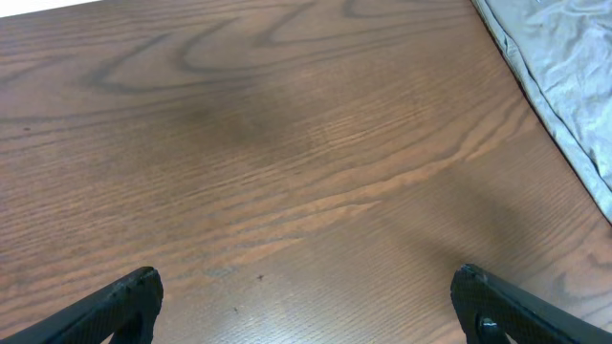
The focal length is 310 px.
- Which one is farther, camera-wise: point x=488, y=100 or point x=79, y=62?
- It's point x=488, y=100.
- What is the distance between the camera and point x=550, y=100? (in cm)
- Somewhere near 45.9 centimetres.
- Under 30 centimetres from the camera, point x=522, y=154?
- no
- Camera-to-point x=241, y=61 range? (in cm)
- It's 38.0 centimetres away.
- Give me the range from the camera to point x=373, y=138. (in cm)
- Close to 38.9 centimetres.
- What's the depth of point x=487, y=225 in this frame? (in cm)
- Depth: 38.8 centimetres.
